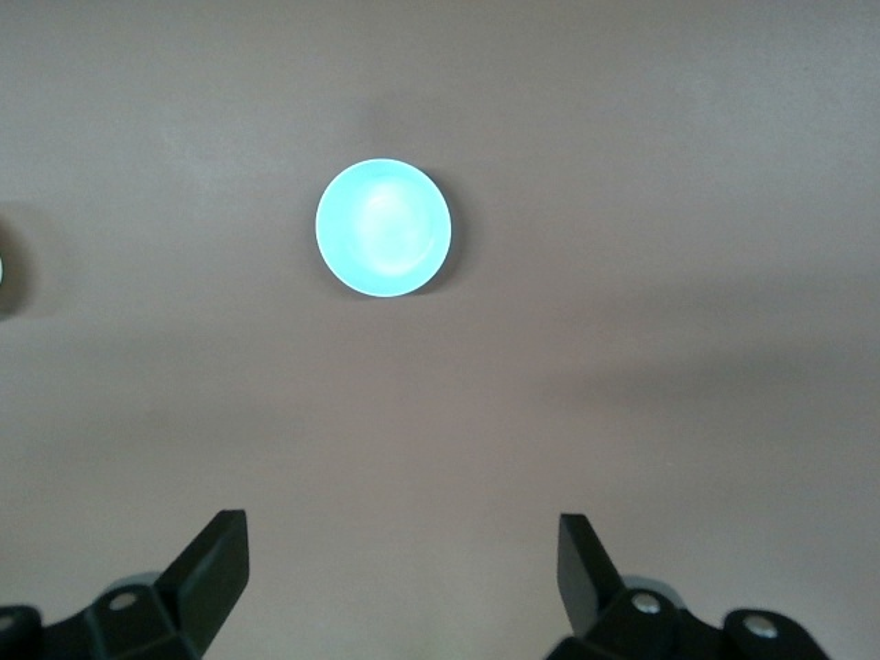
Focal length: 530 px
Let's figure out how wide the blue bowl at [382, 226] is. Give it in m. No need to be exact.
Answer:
0.12 meters wide.
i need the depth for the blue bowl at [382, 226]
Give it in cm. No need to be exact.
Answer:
The camera is 51 centimeters from the blue bowl at [382, 226].
